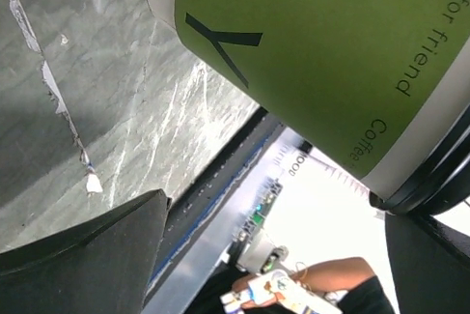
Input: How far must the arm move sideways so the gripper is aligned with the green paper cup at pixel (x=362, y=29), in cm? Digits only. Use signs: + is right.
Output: 2.5
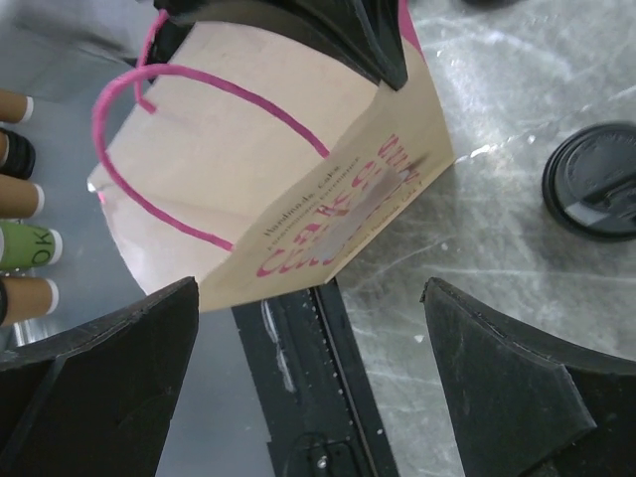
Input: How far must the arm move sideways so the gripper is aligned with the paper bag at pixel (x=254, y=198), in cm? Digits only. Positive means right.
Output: -3.5
